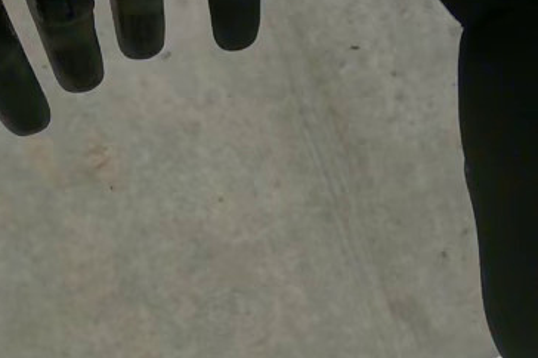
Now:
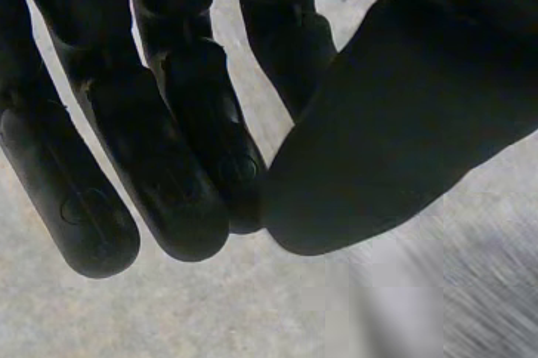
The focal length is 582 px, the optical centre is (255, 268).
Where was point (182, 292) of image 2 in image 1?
[188, 247]
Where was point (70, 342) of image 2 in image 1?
[66, 288]
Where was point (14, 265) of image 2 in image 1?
[15, 202]
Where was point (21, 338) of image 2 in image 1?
[17, 278]
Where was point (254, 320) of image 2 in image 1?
[261, 284]
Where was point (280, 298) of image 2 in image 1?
[290, 264]
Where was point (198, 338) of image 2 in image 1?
[200, 297]
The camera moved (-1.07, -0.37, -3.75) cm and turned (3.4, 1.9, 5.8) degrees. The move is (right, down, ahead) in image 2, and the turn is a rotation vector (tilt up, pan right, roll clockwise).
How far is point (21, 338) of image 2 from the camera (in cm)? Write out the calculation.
In image 1: (17, 278)
Lens distortion: small
Corrected for the turn = (17, 278) rotated by (-3.4, -1.9, -5.8) degrees = (-3, 338)
Disparity in x = -3 - 21 = -24 px
Pixels from centre = -3 - 255 = -258 px
Depth = (focal length * move right - pixels from centre * move ahead) / disparity = (582 * (-1.07) - (-258) * (-3.75)) / (-24) = (-622.74 - 967.5) / (-24) = -1590.24 / (-24) = 66.3 cm
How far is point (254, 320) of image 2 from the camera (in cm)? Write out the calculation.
In image 1: (261, 284)
Lens distortion: small
Corrected for the turn = (261, 284) rotated by (-3.4, -1.9, -5.8) degrees = (245, 319)
Disparity in x = 245 - 254 = -9 px, too small to triangulate
Estimated depth ≈ 72.6 cm
